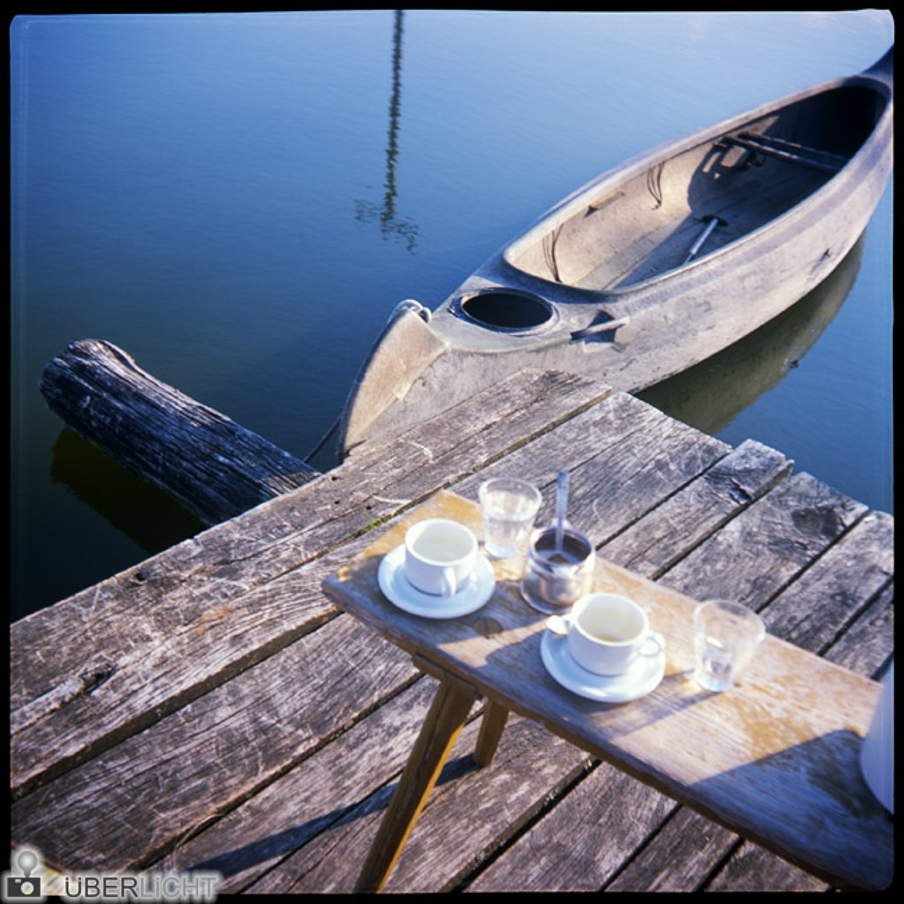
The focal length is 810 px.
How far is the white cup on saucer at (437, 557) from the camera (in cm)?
150.1
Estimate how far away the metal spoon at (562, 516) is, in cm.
147.2
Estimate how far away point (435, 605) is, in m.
1.49
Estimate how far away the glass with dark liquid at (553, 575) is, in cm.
148.9
